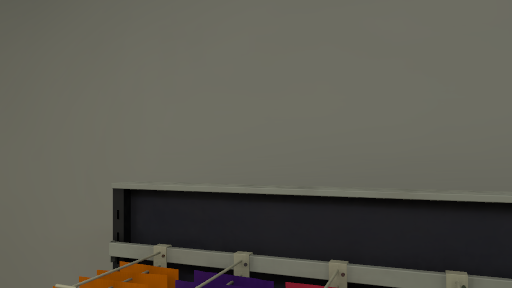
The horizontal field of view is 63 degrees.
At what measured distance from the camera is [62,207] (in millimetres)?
1317

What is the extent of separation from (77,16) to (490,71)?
115.8 cm

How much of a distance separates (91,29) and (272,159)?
706 millimetres

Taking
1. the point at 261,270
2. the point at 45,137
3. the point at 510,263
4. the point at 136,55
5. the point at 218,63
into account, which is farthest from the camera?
the point at 45,137

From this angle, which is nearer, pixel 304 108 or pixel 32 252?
pixel 304 108

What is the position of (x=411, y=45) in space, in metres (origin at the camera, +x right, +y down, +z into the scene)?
(0.351, -0.222, 0.944)

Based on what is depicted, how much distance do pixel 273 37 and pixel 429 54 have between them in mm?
374

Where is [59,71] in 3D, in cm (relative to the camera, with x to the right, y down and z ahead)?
(-62.3, -23.0, 132.8)

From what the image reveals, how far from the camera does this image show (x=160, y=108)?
1.19 m

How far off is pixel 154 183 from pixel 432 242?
1.877 ft

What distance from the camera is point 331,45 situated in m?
1.01

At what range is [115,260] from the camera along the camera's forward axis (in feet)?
3.08

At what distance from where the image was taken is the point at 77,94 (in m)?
1.30

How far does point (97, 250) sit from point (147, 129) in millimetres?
404

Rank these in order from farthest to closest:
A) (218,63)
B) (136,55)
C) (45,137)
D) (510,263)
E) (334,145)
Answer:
(45,137), (136,55), (218,63), (334,145), (510,263)

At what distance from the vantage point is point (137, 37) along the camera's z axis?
4.001 ft

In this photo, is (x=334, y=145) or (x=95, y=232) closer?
(x=334, y=145)

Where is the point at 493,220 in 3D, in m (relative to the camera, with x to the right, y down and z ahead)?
(0.391, 0.126, 0.690)

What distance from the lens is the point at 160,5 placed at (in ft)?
3.91

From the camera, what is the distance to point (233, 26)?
43.59 inches

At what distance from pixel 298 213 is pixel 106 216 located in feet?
2.28

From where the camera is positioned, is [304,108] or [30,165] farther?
[30,165]

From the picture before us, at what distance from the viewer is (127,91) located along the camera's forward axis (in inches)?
48.44
